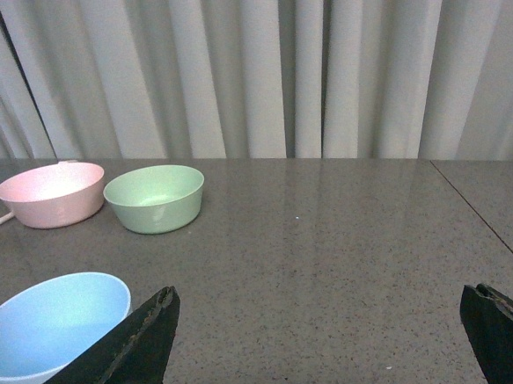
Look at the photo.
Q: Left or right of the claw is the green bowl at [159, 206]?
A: Left!
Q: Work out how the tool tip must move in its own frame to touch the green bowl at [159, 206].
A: 14.4 centimetres left, 11.5 centimetres down, 26.2 centimetres forward.
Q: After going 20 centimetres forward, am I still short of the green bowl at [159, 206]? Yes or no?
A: Yes.
